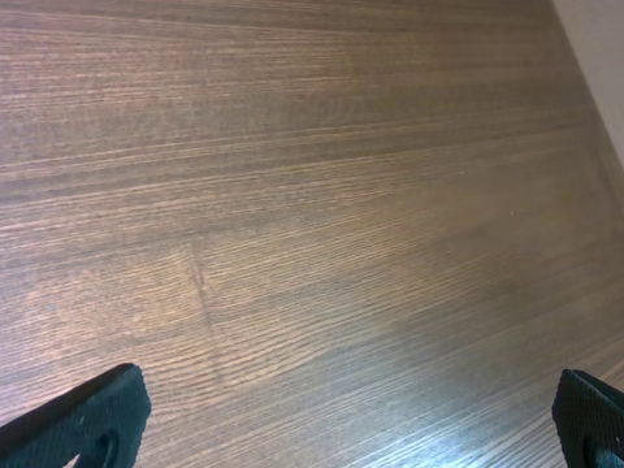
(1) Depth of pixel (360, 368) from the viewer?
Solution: 305 millimeters.
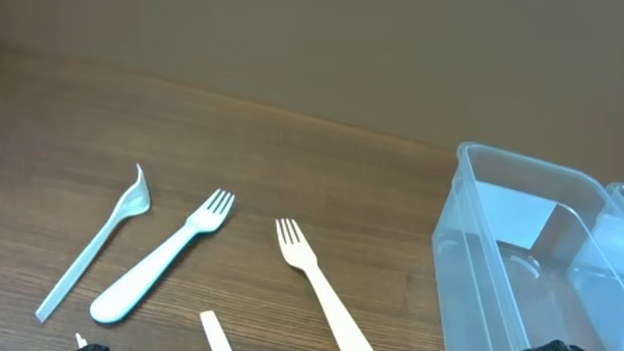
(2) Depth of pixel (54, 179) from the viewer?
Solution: 401 millimeters.
